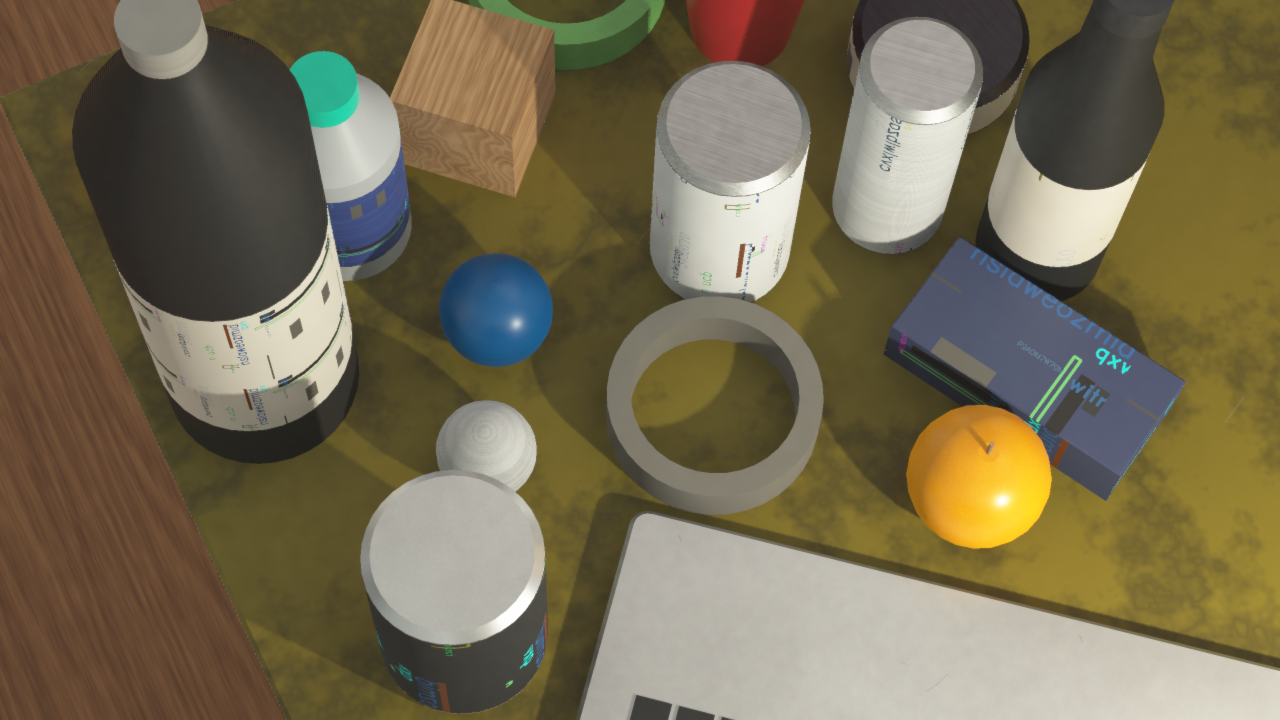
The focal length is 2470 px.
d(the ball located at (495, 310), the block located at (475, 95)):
105 mm
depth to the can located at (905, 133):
1057 mm
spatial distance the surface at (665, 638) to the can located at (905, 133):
242 mm
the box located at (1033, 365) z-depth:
1110 mm
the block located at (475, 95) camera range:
1129 mm
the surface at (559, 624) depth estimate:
1091 mm
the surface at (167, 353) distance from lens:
1024 mm
